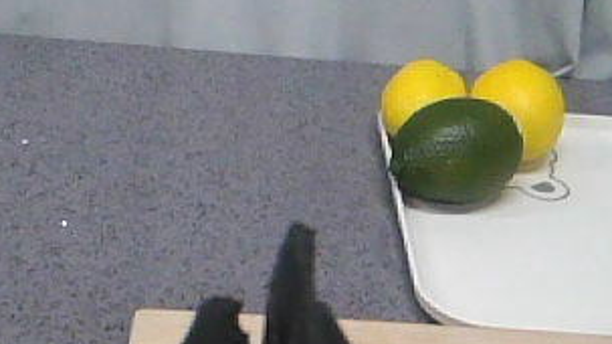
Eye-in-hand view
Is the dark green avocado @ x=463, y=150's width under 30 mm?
No.

